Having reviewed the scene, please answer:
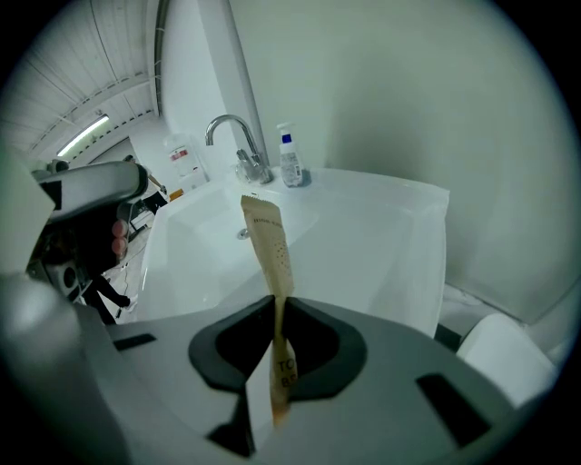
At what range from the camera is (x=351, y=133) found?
356mm

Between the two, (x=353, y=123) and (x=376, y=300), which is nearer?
(x=376, y=300)

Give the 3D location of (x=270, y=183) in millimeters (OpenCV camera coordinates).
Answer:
(-63, -165, 455)

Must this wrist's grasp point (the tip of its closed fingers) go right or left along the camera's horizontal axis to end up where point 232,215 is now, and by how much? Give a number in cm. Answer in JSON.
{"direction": "left", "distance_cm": 25.2}

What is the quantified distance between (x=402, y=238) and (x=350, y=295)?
4.88 inches

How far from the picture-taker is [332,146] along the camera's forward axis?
1.407 ft

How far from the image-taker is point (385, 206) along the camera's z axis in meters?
0.234

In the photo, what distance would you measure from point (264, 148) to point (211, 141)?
405 millimetres

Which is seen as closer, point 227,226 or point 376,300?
point 376,300

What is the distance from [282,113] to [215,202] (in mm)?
515

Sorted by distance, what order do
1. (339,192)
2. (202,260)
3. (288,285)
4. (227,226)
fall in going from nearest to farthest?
(288,285)
(339,192)
(202,260)
(227,226)

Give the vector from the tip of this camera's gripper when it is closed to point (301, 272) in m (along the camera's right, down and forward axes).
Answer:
(0.024, 0.001, 0.067)

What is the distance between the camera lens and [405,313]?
99 millimetres

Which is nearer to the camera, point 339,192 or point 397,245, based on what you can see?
point 397,245

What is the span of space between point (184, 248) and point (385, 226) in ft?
1.704

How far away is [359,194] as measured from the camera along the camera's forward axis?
0.910ft

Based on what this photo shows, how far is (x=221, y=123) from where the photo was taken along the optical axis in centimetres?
56.0

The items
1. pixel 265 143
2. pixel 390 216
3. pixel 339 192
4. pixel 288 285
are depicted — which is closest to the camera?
pixel 288 285

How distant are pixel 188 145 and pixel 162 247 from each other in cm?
139.3

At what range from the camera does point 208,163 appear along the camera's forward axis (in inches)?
43.04

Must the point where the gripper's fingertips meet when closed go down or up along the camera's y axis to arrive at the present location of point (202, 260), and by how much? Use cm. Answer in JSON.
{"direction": "down", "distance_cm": 3.5}

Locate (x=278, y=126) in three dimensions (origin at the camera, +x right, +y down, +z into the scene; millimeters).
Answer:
(-24, -252, 281)

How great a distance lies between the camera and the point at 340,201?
0.939 ft

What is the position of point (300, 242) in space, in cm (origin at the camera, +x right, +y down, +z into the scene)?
(1.9, 1.7, 22.1)

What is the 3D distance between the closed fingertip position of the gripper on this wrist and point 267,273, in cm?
2.1

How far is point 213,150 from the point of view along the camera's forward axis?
82.3cm

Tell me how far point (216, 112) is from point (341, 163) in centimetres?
68.9
